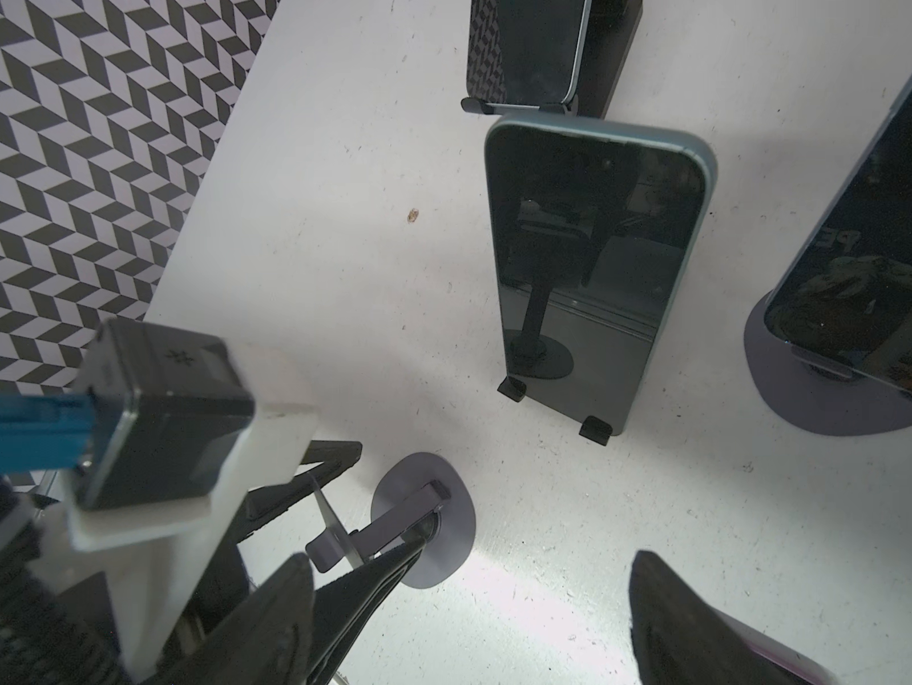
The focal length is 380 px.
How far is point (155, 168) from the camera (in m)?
0.446
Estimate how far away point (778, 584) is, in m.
0.192
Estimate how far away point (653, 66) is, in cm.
26.6
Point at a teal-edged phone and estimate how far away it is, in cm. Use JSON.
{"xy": [593, 267], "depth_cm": 13.9}
